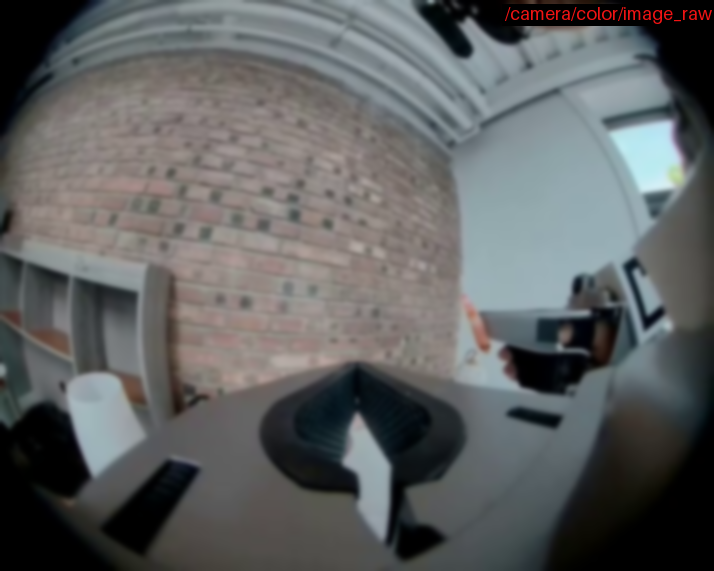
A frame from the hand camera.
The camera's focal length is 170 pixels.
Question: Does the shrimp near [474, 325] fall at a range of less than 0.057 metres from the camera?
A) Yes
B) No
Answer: B

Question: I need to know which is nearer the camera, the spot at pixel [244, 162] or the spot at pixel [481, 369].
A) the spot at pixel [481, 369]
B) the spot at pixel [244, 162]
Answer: B

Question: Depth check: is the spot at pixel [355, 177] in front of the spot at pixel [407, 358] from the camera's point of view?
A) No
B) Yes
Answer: B

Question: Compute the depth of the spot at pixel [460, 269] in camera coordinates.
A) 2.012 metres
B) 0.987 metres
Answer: B

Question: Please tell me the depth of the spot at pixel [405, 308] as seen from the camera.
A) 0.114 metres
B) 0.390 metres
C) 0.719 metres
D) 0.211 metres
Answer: C

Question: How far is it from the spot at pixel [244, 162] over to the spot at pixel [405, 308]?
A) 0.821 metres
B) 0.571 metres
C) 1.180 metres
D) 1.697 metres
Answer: A

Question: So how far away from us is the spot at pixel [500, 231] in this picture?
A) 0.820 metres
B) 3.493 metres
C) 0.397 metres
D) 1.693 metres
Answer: A

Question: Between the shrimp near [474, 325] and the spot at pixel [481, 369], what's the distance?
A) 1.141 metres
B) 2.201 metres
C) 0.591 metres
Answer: C

